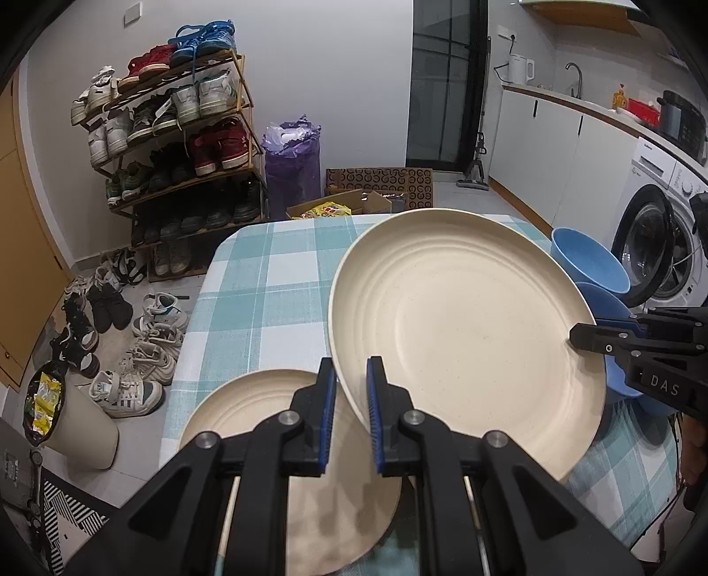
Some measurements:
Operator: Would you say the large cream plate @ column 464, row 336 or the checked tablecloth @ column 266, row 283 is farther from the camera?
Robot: the checked tablecloth
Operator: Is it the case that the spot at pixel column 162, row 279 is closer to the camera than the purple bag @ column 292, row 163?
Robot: no
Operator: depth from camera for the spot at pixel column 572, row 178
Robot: 102.1 cm
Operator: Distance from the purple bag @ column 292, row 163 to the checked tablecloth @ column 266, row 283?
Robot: 54.4 cm
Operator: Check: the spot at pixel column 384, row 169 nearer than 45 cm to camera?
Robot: no
